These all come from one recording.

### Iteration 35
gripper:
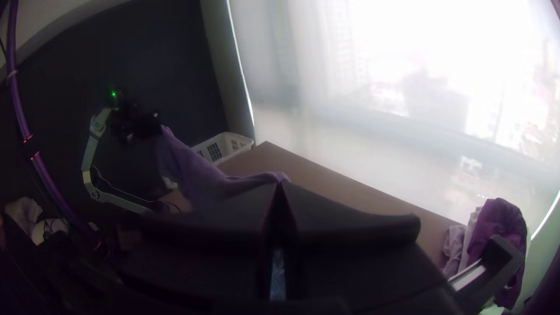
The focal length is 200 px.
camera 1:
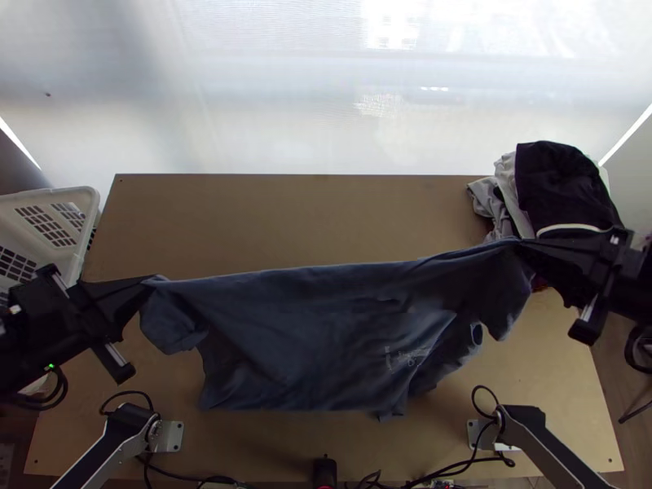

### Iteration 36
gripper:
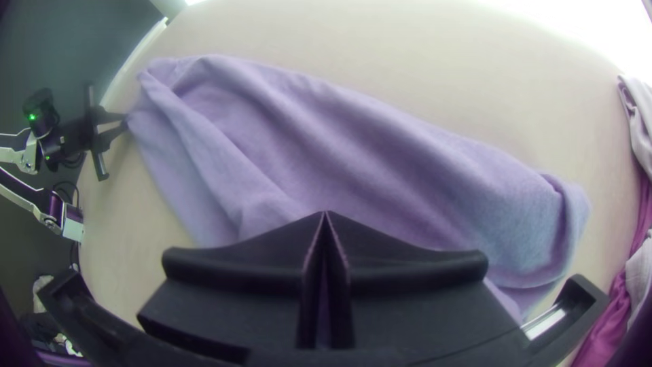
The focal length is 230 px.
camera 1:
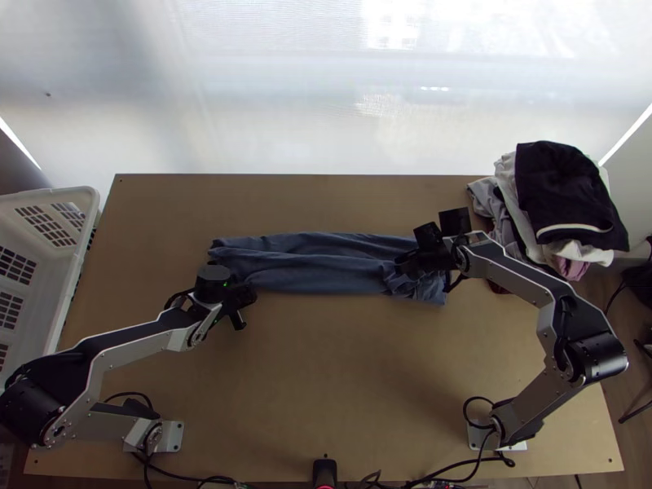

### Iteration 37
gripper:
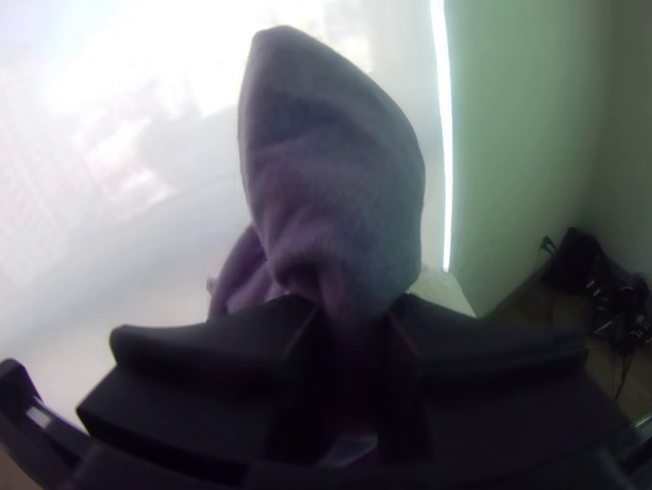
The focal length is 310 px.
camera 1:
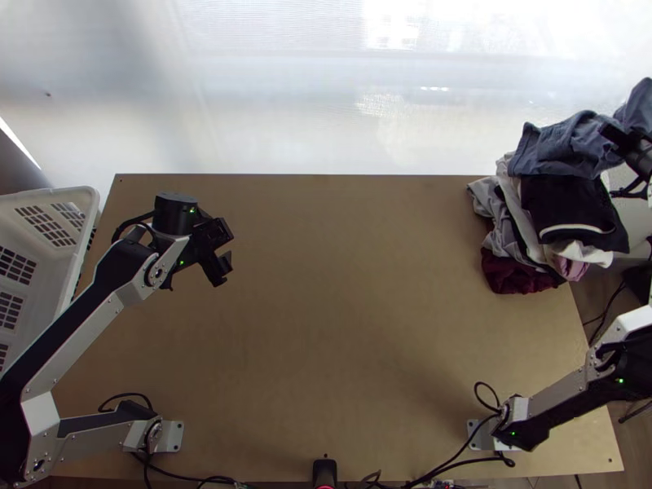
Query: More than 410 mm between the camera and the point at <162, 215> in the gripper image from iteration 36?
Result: No.
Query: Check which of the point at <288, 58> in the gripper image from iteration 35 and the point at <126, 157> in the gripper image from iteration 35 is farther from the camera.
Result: The point at <126, 157> in the gripper image from iteration 35.
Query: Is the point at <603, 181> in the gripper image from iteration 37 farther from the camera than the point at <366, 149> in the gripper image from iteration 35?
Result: Yes.
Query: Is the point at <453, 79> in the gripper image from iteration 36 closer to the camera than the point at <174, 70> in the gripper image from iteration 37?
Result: Yes.
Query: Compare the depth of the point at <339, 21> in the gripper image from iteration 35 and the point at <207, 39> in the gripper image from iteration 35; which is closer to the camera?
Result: The point at <339, 21> in the gripper image from iteration 35.
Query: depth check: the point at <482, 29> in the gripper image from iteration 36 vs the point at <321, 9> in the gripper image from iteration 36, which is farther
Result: The point at <321, 9> in the gripper image from iteration 36.
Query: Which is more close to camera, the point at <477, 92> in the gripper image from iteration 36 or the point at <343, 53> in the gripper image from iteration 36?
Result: The point at <477, 92> in the gripper image from iteration 36.
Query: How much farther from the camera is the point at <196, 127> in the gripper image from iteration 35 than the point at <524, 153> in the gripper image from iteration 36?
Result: 1677 mm.
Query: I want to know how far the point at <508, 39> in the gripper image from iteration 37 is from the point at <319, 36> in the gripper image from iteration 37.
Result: 395 mm.
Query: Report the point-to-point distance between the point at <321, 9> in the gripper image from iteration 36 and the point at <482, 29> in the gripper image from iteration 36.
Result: 183 mm.
